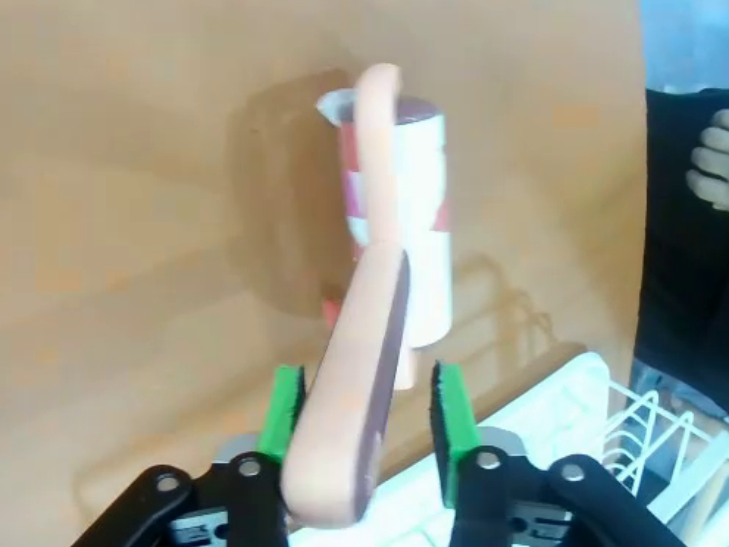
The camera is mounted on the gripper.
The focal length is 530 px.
the spot at pixel <516, 111> rearward offset from the pink handle at pixel <357, 380>	13 centimeters
camera range to the spot at pixel <163, 234>	21 centimeters
depth reading for the spot at pixel <344, 388>	13 centimeters
the spot at pixel <74, 290> depth value	20 centimeters
depth of the spot at pixel <601, 427>	42 centimeters
the spot at pixel <581, 244>–the pink handle at pixel <357, 380> distance	25 centimeters
